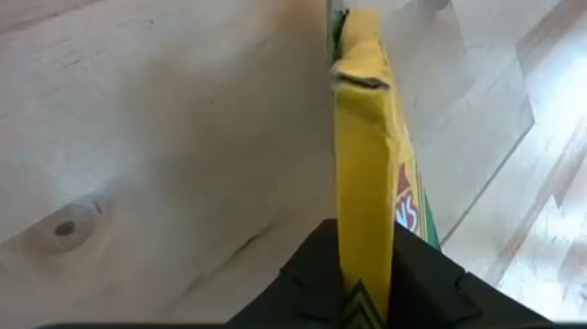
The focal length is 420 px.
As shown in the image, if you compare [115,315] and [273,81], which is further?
[273,81]

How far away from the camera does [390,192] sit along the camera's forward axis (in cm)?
7.1

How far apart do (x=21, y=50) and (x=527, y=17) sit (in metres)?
0.216

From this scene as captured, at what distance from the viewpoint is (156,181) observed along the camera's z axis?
0.305ft

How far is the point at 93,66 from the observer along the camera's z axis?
0.085 meters

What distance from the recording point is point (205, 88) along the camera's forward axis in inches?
3.91

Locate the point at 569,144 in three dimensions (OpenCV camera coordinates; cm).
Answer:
(16.7, -1.2, 24.0)

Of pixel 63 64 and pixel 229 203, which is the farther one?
pixel 229 203

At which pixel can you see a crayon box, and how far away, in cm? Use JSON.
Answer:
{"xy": [366, 147], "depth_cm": 6.8}

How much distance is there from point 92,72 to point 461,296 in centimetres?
8.0

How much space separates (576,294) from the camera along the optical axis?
0.247 m

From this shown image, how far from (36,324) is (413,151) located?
4.64 inches

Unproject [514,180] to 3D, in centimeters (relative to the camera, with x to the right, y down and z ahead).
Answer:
(10.8, 0.8, 19.5)

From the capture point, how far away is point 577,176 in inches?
9.73

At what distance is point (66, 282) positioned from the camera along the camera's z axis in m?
0.083

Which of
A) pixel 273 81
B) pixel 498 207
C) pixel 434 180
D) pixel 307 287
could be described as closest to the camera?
pixel 307 287

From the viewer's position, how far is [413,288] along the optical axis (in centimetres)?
7.2

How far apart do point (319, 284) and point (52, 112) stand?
59 millimetres
